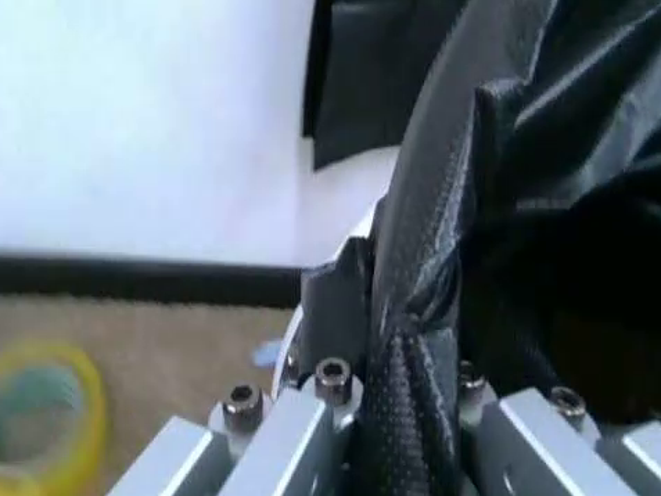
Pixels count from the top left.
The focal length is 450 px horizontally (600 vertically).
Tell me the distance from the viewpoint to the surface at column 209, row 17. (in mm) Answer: 386 millimetres.
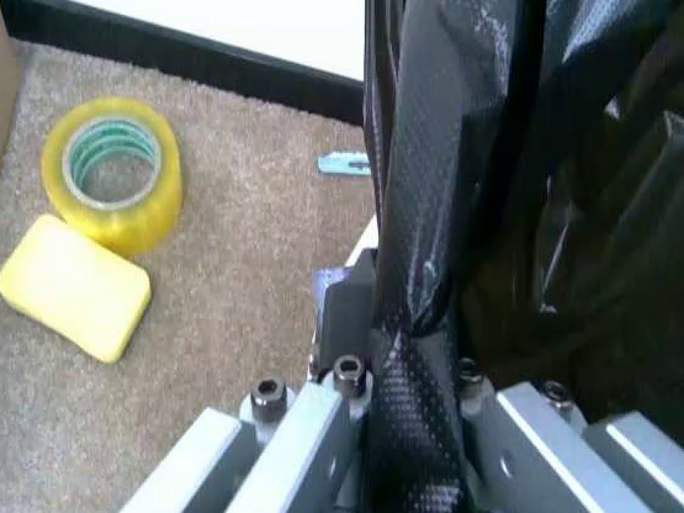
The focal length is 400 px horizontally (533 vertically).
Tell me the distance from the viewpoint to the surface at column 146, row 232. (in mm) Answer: 408 millimetres.
